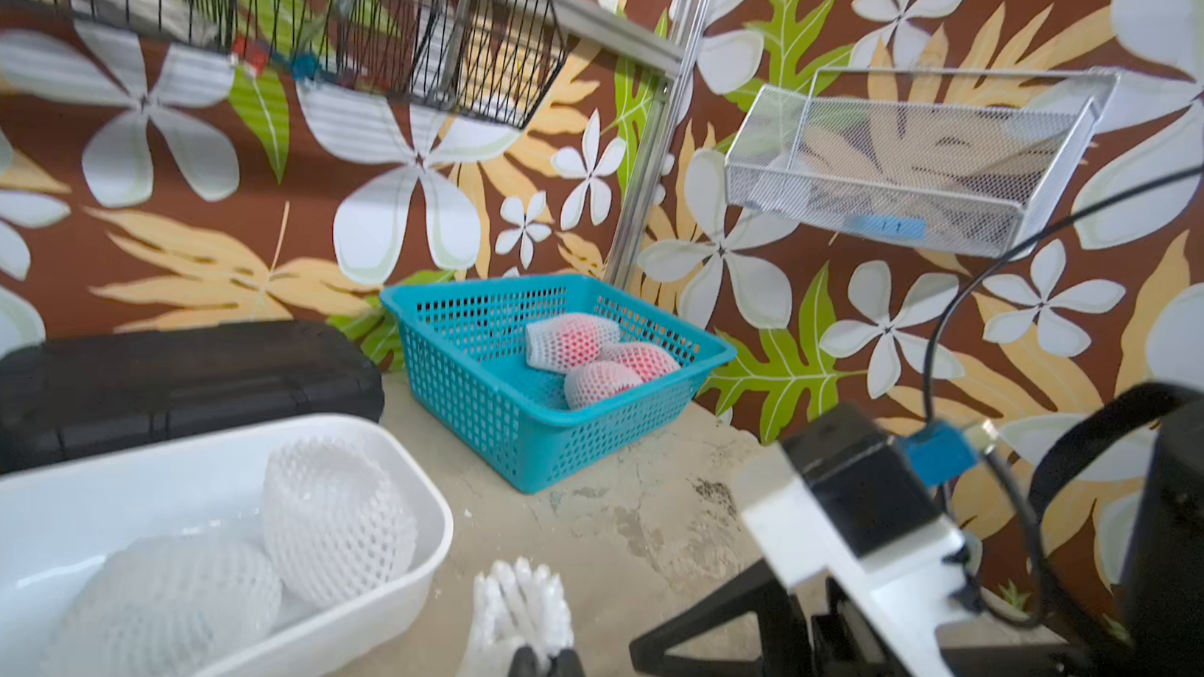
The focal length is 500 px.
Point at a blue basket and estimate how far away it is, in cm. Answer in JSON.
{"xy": [495, 399], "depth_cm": 41.5}
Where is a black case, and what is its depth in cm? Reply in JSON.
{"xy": [83, 396], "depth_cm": 32.6}
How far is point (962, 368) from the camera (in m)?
0.533
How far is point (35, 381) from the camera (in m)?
0.328
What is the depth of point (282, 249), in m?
0.479
